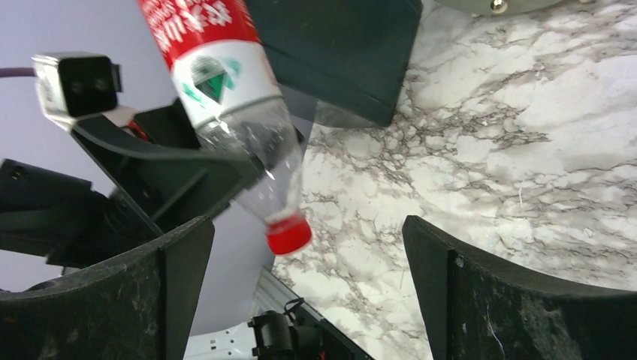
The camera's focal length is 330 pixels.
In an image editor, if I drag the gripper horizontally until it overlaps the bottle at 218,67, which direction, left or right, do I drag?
left
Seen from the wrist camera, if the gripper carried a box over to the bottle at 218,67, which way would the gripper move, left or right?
left
